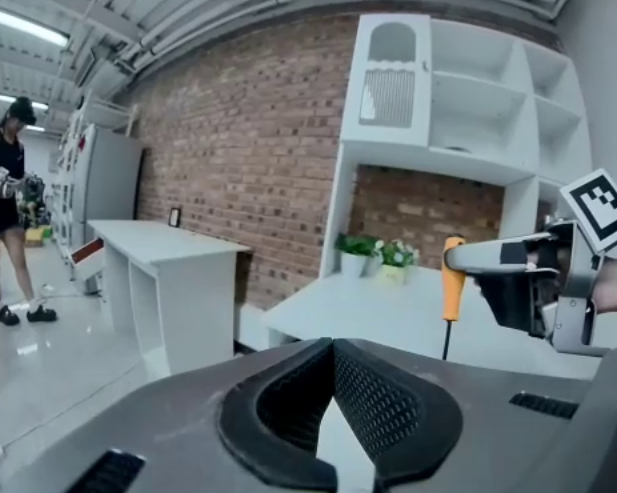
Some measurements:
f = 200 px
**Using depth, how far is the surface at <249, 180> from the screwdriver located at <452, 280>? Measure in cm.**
Close to 120.6 centimeters.

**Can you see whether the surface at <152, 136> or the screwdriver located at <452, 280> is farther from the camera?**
It's the surface at <152, 136>.

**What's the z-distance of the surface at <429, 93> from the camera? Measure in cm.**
50.8 centimeters.

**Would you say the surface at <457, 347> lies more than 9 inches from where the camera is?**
yes

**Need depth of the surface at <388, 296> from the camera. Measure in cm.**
The surface at <388, 296> sits about 62.9 centimeters away.

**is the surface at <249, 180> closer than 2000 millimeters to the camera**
yes

